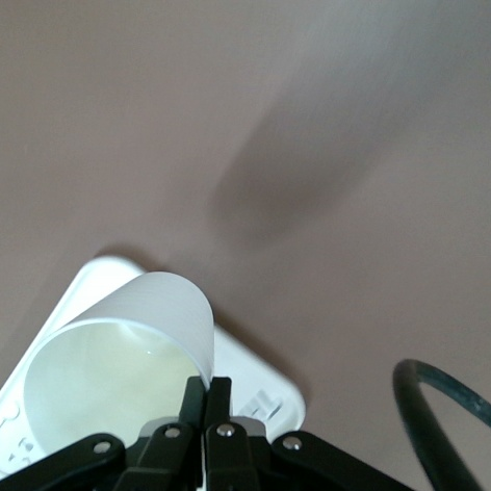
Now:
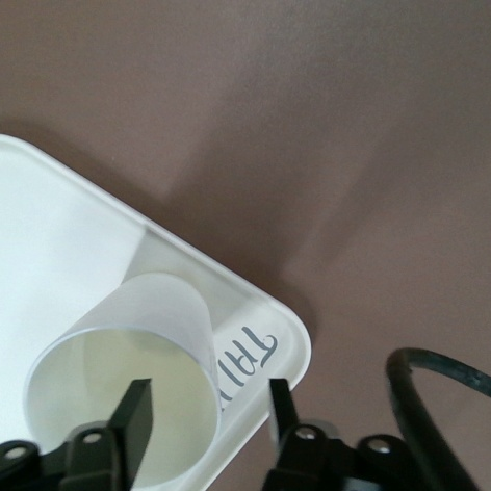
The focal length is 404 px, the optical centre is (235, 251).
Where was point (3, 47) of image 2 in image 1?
[123, 202]
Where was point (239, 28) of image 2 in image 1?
[274, 205]
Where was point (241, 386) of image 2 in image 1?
hidden
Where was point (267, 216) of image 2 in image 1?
[282, 321]
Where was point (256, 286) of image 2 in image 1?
[271, 364]
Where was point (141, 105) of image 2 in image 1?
[206, 244]
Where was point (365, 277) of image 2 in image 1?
[348, 368]
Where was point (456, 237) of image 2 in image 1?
[415, 349]
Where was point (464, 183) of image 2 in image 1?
[423, 315]
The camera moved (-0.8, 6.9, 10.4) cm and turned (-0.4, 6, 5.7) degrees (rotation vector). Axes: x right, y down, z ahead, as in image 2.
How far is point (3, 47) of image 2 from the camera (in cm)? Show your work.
Same point in image 1: (123, 202)
Lens distortion: small
Corrected for the turn = (123, 202) rotated by (0.4, -6, -5.7) degrees = (71, 211)
Shift in y = 211 - 47 = 164 px
Pixels from centre = 211 - 251 = -40 px
Depth = (focal length × move down - pixels from centre × move ahead) / shift = (404 × 6.9 - (-40) × 10.4) / 164 = (2787.6 - (-416)) / 164 = 3203.6 / 164 = 19.5 cm
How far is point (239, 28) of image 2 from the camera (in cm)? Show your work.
Same point in image 1: (274, 205)
Lens distortion: small
Corrected for the turn = (274, 205) rotated by (0.4, -6, -5.7) degrees = (227, 201)
Shift in y = 201 - 28 = 173 px
Pixels from centre = 201 - 251 = -50 px
Depth = (focal length × move down - pixels from centre × move ahead) / shift = (404 × 6.9 - (-50) × 10.4) / 173 = (2787.6 - (-520)) / 173 = 3307.6 / 173 = 19.1 cm
